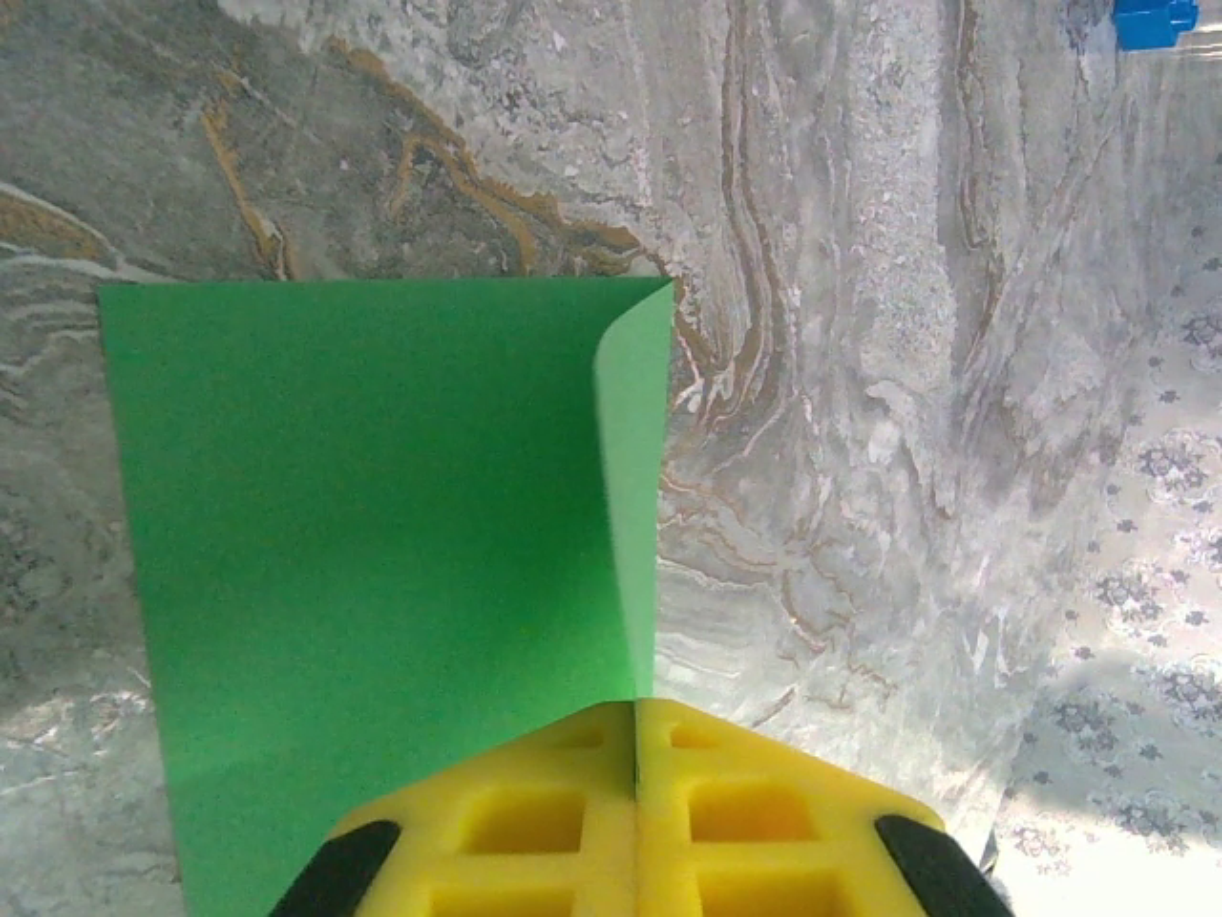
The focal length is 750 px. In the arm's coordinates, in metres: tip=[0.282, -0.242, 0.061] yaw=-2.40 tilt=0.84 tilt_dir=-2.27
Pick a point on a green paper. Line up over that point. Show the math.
Green paper: at (384, 478)
Going straight down, the gripper lands at: (438, 621)
Gap right in the picture ≈ -0.005 m
Gap up in the picture ≈ 0.025 m
Picture right, in the arm's axes = (cos(yaw), sin(yaw)) = (cos(-2.40), sin(-2.40)) = (-0.737, -0.675)
Picture up, in the arm's axes = (-sin(yaw), cos(yaw)) = (0.675, -0.737)
Move = gap right * picture right + gap up * picture up = -0.005 * (-0.737, -0.675) + 0.025 * (0.675, -0.737) = (0.021, -0.015) m
Goal = tip + move = (0.282, -0.242) + (0.021, -0.015) = (0.303, -0.257) m
Distance to move = sqrt(0.021^2 + (-0.015)^2) = 0.026 m
Lined up already (within 0.02 m)? 0.026 >= 0.02, so no
